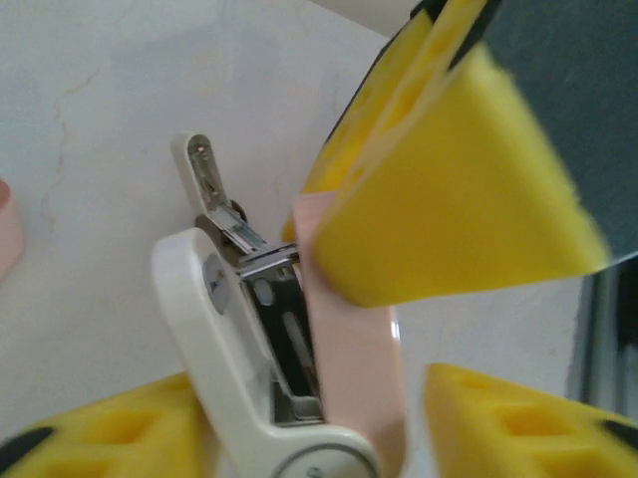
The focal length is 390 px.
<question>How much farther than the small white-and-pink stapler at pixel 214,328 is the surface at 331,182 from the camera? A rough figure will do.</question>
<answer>approximately 23 mm</answer>
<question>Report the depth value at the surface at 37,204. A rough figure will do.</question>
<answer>approximately 267 mm</answer>
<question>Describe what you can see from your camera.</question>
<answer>A small white and pale pink stapler with metal parts is in the middle of the view, above a pale, faintly veined surface. A yellow gripper part is right up against its pink side, and more blurry yellow parts show along the bottom edge. There is a dark grey area at the upper right and part of a pink object at the left edge.</answer>
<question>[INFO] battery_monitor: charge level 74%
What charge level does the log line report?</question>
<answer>74%</answer>
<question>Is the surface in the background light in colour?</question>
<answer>Yes, it's pale.</answer>
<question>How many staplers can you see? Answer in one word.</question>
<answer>One</answer>
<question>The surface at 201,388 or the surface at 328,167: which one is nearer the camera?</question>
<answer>the surface at 201,388</answer>
